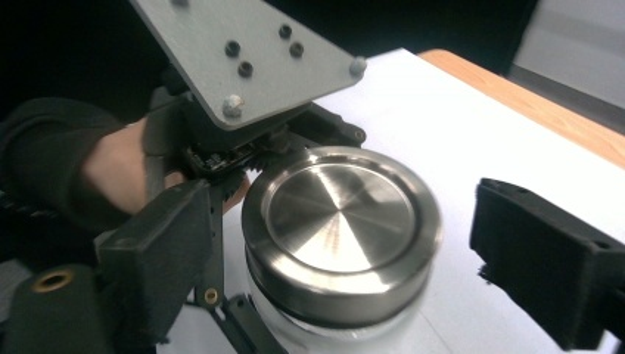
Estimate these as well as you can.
- Is it more than 2 inches from the camera to the brushed metal lid at (x=342, y=214)?
[1] No
[2] Yes
- [2]
- Is it more than 10 inches from the camera to the spot at pixel (x=463, y=83)?
[1] Yes
[2] No
- [1]
- Is it more than 1 inch from the camera to the spot at pixel (x=575, y=233)?
[1] Yes
[2] No
- [1]
- Is it more than 1 inch from the camera to the spot at pixel (x=501, y=263)?
[1] No
[2] Yes
- [2]
- Is it more than 13 inches from the camera to the spot at pixel (x=229, y=154)?
[1] No
[2] Yes
- [1]
- Is it more than 40 inches from the camera to the spot at pixel (x=584, y=18)?
[1] Yes
[2] No
- [1]
